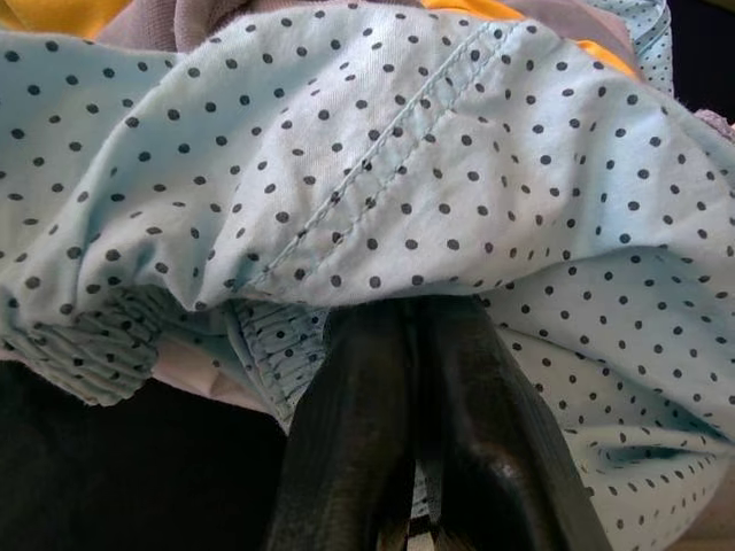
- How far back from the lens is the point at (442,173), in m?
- Around 0.077 m.
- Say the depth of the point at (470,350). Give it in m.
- Around 0.063 m.
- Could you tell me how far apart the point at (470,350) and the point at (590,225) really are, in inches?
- About 1.9 in, straight-line.
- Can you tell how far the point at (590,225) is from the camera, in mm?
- Depth: 92 mm.
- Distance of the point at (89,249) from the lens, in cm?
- Around 7.2 cm.
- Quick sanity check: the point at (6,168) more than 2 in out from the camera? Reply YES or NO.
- YES
